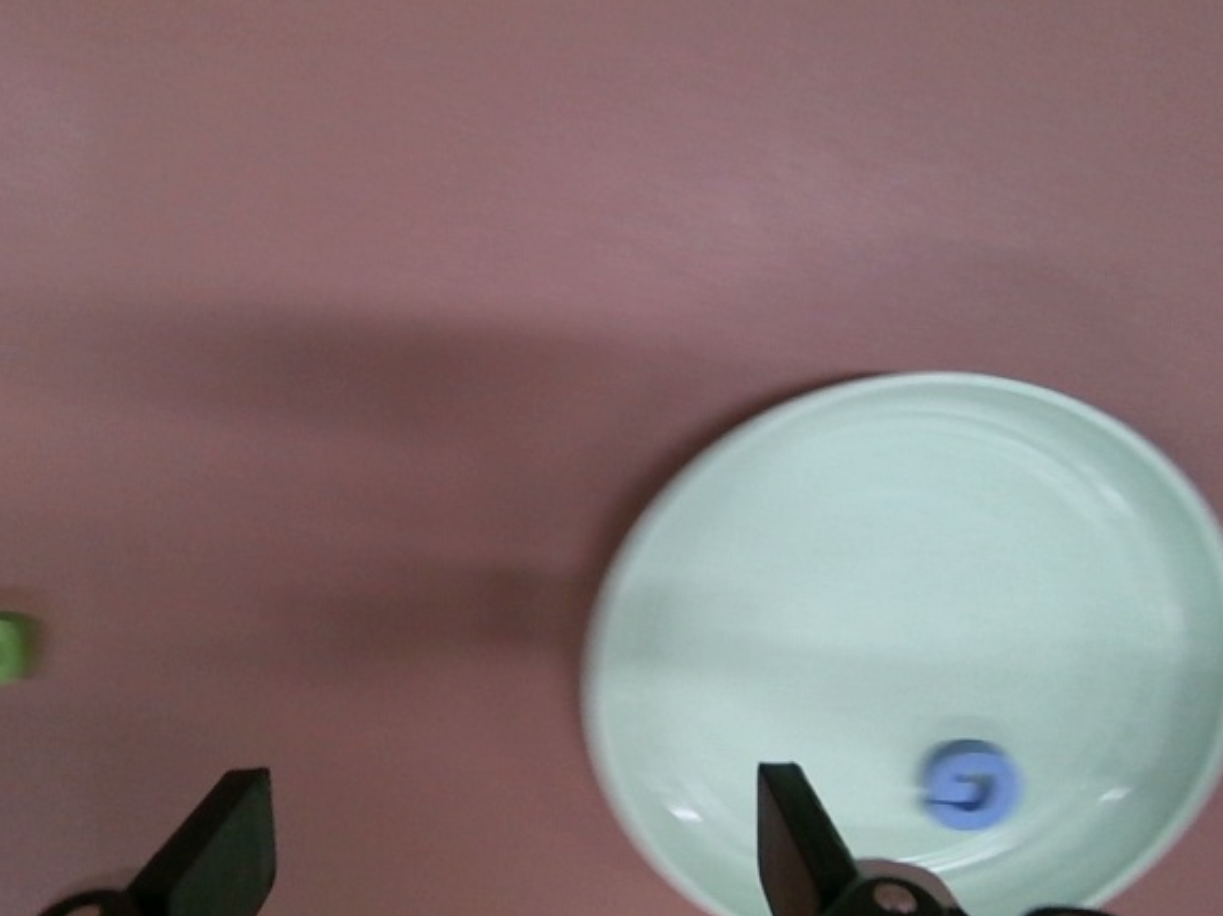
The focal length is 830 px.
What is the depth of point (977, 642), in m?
0.27
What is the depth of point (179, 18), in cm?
24.3
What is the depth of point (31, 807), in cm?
30.4
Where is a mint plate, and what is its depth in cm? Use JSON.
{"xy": [908, 515], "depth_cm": 26.4}
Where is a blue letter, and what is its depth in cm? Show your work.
Position in the image: (970, 786)
Edges: (917, 785), (1022, 785)
Apparent size = 1022 - 917 = 105 px
Real size ≈ 3.4 cm
Distance = focal length · real size / apparent size = 830 · 3.4 / 105 = 26.9 cm
